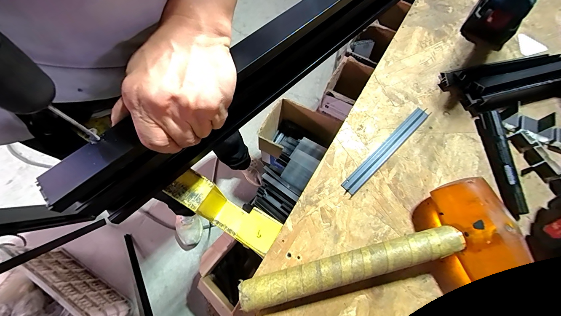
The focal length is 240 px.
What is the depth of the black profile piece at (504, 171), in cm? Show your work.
Opposite edges: (485, 112), (517, 219)
Actual size ≈ 14.5 cm
Size in the image = sqrt((517 - 485)^2 + (219 - 112)^2) = 112 px
Distance = focal length * actual size / size in the image = 240 * 14.5 / 112 = 31.1 cm
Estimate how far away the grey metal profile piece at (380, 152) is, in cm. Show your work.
Opposite edges: (424, 110), (346, 190)
Actual size ≈ 15.2 cm
Size in the image = sqrt((424 - 346)^2 + (190 - 110)^2) = 112 px
Distance = focal length * actual size / size in the image = 240 * 15.2 / 112 = 32.6 cm
